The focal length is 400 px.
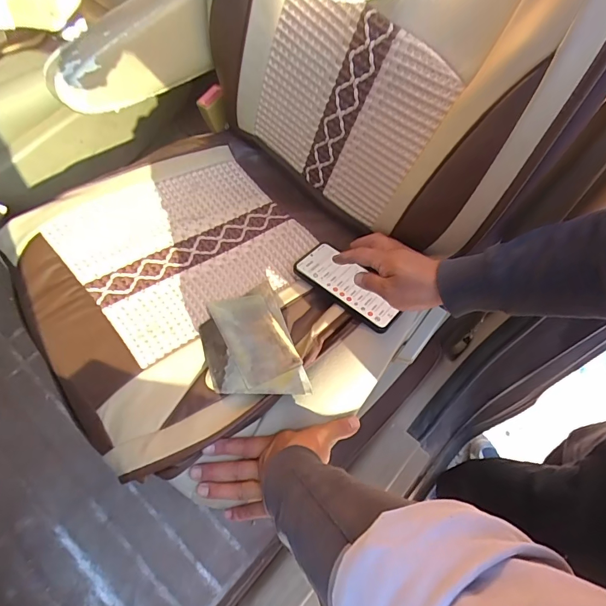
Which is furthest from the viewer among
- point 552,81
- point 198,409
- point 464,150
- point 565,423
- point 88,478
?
point 565,423

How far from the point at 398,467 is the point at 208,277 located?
19.72 inches

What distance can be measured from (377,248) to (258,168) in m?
0.274

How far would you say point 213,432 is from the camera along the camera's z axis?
0.459 meters

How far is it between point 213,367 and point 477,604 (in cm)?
37.9

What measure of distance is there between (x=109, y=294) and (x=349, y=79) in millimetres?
420

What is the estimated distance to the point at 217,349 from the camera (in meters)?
0.509

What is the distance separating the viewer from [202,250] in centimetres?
60.1

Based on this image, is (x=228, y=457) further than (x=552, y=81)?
Yes

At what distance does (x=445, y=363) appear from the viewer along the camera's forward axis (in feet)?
2.476

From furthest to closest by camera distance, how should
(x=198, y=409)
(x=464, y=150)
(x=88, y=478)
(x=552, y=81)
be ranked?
(x=88, y=478)
(x=198, y=409)
(x=464, y=150)
(x=552, y=81)

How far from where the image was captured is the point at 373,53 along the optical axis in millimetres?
469

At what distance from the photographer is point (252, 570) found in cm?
72.1

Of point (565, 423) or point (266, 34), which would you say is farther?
point (565, 423)

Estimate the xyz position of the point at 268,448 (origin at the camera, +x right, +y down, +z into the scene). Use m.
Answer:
(-0.040, 0.171, 0.472)

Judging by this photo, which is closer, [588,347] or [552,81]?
[552,81]

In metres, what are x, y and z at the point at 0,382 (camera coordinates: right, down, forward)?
(-0.645, 0.170, 0.858)

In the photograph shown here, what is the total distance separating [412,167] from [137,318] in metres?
0.404

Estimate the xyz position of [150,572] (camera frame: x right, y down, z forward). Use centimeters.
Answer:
(-27.6, 48.9, 72.9)

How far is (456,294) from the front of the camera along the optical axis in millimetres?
451

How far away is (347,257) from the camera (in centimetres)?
54.6

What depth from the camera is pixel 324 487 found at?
0.300 meters

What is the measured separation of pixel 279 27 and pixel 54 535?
0.928 metres
